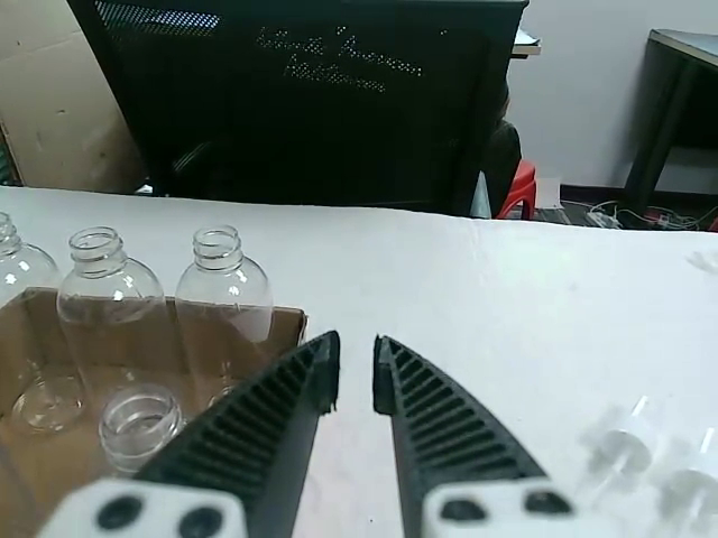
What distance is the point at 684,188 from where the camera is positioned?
2376 mm

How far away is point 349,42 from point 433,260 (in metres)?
0.25

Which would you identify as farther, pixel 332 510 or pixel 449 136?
pixel 449 136

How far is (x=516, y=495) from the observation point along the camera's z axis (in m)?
0.08

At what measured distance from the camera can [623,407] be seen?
0.30 meters

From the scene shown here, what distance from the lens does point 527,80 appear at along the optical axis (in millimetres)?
2211

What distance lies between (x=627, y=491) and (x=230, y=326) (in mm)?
209

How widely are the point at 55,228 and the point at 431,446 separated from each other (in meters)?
0.44

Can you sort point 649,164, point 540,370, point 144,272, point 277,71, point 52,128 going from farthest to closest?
point 649,164 → point 52,128 → point 277,71 → point 540,370 → point 144,272

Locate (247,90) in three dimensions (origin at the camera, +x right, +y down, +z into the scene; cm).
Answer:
(-14.2, -20.7, 58.4)

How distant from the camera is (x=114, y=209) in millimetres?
459

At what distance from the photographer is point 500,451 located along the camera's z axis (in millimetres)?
92

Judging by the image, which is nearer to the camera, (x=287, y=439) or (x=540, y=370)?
(x=287, y=439)

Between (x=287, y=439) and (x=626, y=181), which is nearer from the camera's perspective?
(x=287, y=439)

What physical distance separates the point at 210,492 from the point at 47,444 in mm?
226

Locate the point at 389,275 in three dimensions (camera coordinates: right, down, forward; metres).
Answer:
(0.015, 0.004, 0.397)

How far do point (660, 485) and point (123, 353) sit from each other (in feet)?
0.87

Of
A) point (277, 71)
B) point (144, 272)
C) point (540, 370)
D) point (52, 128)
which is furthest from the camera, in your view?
point (52, 128)

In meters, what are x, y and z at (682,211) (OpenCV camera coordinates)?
(1.502, -0.281, 2.446)

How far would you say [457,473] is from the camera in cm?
8.6

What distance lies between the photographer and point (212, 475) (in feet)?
0.27

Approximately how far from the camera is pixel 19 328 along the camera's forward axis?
230 mm

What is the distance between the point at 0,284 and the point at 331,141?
46.0 centimetres
